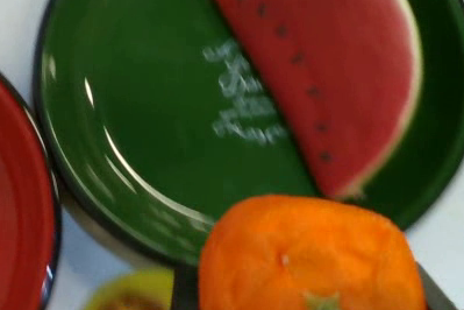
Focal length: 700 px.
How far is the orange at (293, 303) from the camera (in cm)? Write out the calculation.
True span ≈ 4.7 cm
Edges: (200, 303), (425, 303)
Span in pixels = 425 − 200 = 225 px
Distance from the camera = focal length × true span / span in pixels = 700 × 4.7 / 225 = 14.6 cm
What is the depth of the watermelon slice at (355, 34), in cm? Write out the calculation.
True span ≈ 8.0 cm
Edges: (266, 84), (408, 5)
Span in pixels = √((408 − 266)² + (84 − 5)²) = 162 px
Distance from the camera = focal length × true span / span in pixels = 700 × 8.0 / 162 = 34.6 cm
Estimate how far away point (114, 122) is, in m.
0.375
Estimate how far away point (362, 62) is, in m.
0.343
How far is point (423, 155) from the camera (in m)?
0.356
